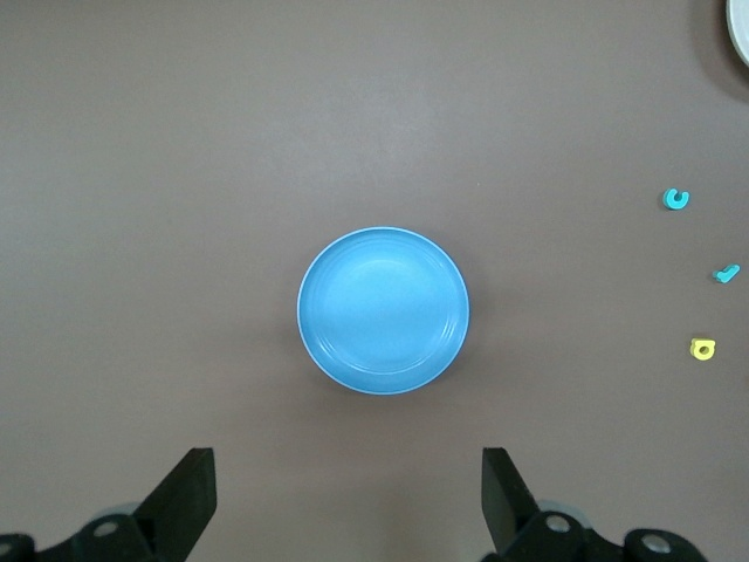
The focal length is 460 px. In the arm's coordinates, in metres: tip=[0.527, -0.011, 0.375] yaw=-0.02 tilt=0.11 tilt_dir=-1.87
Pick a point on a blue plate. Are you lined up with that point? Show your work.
Blue plate: pixel (383, 310)
Spot straight below the gripper: (378, 277)
Offset right in the picture ~ 0.004 m
Offset up in the picture ~ -0.040 m
Picture right, in the arm's axes = (cos(yaw), sin(yaw)) = (cos(-0.02), sin(-0.02)) = (1.000, -0.020)
Picture up, in the arm's axes = (-sin(yaw), cos(yaw)) = (0.020, 1.000)
Move = offset right * picture right + offset up * picture up = 0.004 * (1.000, -0.020) + (-0.040) * (0.020, 1.000) = (0.003, -0.040) m
Goal = tip + move = (0.527, -0.011) + (0.003, -0.040) = (0.530, -0.051) m
Distance to move = sqrt(0.003**2 + (-0.040)**2) = 0.040 m
Lined up (within 0.02 m)? 0.040 >= 0.02, so no
